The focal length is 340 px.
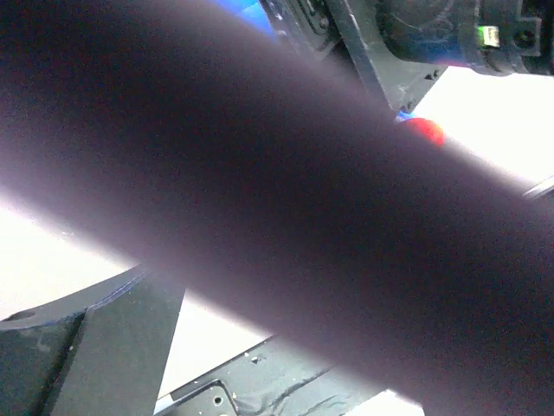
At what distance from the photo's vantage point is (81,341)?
7.3cm

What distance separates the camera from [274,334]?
1.171 ft

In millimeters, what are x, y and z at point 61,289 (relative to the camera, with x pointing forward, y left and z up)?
(316, 207, -77)

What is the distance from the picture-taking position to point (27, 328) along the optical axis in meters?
0.06

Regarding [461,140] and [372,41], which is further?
[461,140]

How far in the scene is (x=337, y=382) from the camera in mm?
368

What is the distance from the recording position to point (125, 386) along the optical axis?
3.66 inches

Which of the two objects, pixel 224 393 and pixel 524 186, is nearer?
pixel 224 393

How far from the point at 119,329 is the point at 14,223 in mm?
301

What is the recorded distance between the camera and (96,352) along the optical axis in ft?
0.26

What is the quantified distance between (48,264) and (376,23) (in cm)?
34.0

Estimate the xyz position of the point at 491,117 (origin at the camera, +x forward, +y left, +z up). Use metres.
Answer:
(0.434, -0.272, 0.118)

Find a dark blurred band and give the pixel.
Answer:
[260,191]

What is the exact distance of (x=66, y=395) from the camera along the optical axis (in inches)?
2.79

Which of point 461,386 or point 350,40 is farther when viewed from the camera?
point 350,40

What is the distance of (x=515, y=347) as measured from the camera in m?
0.06

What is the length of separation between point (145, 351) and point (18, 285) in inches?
11.25

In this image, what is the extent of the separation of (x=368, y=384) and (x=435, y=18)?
37.5 cm
